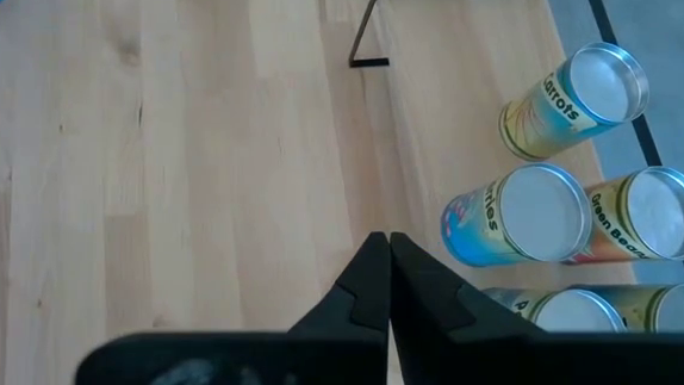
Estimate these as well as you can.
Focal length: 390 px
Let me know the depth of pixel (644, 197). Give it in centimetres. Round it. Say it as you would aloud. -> twenty-seven centimetres
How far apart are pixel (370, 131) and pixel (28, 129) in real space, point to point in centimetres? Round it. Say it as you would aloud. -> forty-one centimetres
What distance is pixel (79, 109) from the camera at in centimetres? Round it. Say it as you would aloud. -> forty-six centimetres
